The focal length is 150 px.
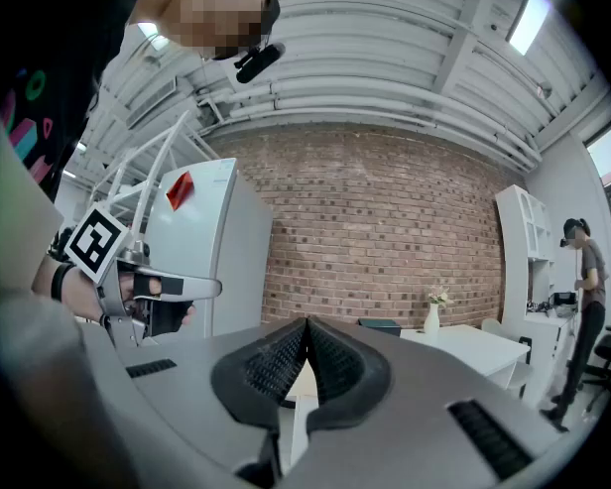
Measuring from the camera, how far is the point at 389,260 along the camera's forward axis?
1001 mm

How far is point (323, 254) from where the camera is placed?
3.508 ft

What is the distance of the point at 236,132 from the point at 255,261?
65.47 inches

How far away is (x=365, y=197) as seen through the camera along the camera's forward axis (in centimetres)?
110.8

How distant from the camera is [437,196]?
1.030m

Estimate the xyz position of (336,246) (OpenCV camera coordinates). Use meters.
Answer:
(0.226, 0.015, 1.067)

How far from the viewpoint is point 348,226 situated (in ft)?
3.552

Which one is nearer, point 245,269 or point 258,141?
point 245,269

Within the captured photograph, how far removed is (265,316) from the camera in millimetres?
1042

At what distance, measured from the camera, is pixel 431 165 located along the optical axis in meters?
1.089

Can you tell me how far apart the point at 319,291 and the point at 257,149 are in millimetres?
1475

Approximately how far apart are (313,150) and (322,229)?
2.572 ft

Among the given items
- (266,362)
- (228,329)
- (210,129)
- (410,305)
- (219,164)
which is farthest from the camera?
(210,129)

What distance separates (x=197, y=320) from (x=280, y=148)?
1507 millimetres

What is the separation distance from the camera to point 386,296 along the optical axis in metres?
0.959

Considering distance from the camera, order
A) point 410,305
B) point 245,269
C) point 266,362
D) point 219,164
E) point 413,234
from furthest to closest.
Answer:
point 413,234
point 410,305
point 245,269
point 219,164
point 266,362

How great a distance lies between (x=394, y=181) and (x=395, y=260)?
671 mm

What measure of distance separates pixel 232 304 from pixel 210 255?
0.991 ft

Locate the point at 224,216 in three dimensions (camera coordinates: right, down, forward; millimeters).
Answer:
(-312, -107, 534)

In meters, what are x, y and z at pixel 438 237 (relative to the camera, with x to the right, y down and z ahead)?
(1.078, -0.053, 0.975)

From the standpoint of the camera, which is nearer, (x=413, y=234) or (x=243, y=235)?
(x=243, y=235)

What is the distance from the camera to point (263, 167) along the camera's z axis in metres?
1.288
